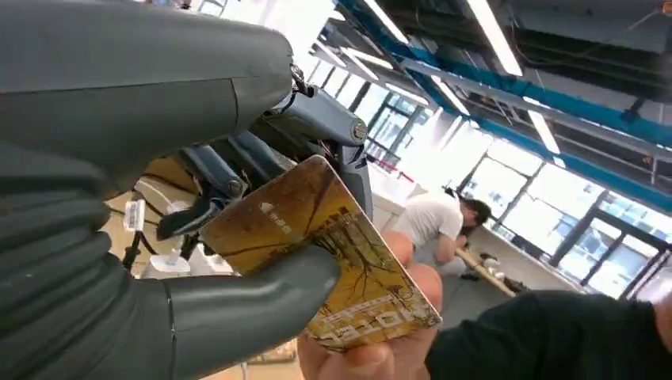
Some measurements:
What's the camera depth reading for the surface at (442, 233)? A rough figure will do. 1.9 m.
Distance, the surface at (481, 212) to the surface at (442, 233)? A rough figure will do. 0.4 m.
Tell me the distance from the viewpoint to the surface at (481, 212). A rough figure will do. 2.1 m.
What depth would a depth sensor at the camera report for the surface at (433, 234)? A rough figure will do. 1.9 m.
